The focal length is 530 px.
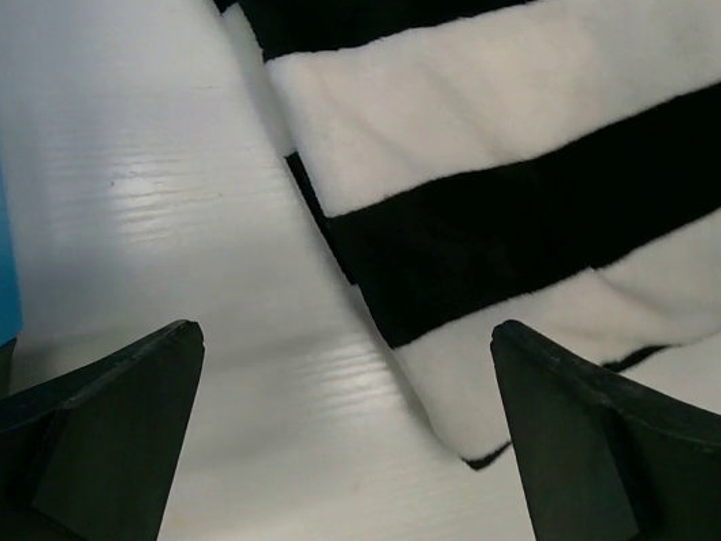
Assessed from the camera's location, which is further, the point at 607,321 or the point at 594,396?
the point at 607,321

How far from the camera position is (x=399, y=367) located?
240 millimetres

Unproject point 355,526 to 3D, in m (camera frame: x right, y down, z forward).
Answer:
(-0.002, 0.116, 0.239)

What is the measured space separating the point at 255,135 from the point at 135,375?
13.1 centimetres

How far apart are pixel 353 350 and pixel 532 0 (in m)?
0.162

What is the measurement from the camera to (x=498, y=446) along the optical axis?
0.229m

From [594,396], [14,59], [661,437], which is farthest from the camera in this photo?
[14,59]

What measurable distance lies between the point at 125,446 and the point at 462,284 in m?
0.144

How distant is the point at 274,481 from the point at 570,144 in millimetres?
191

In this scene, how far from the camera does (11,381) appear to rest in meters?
0.199

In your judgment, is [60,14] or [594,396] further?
[60,14]

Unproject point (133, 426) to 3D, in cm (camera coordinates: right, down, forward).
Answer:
(-4.7, 3.2, 10.9)

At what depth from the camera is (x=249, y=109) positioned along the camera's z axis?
215mm

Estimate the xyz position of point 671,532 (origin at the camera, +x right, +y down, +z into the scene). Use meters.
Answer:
(0.039, 0.033, 0.065)

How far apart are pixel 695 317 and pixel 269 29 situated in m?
0.237

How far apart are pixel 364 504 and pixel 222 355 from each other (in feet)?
0.312

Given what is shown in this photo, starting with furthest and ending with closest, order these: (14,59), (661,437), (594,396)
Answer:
(14,59) → (594,396) → (661,437)

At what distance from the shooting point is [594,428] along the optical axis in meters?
0.087

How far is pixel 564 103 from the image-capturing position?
21.9cm

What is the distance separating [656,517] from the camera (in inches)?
2.67

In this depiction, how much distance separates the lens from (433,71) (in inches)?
8.02

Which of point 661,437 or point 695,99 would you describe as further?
point 695,99

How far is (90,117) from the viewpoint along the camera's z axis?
7.89 inches
